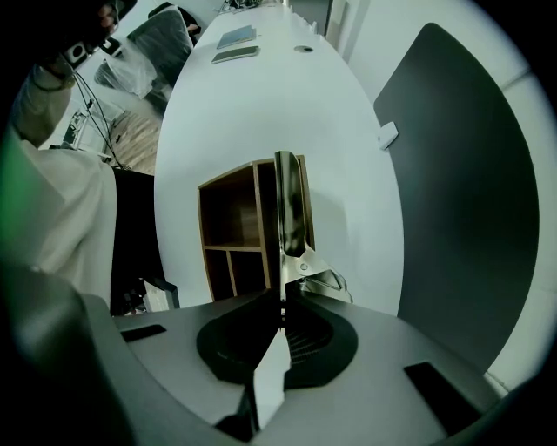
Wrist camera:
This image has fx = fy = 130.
Give me the depth of the point at (228, 219).
Answer:
0.26 meters
How far away does the spot at (338, 151) sit from the point where this was shot?
Answer:
0.24 meters
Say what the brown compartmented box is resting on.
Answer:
The brown compartmented box is resting on a white table.
How far away from the viewer does the spot at (315, 131) sit?
Answer:
0.24 meters
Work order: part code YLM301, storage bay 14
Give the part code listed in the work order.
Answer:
The part code listed is YLM301.
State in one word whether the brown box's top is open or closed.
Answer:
Open
Estimate how far the point at (228, 219) lies from the spot at (400, 203) in the physical scene.
Answer:
0.37 meters
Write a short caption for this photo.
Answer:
Gripper over a divided box
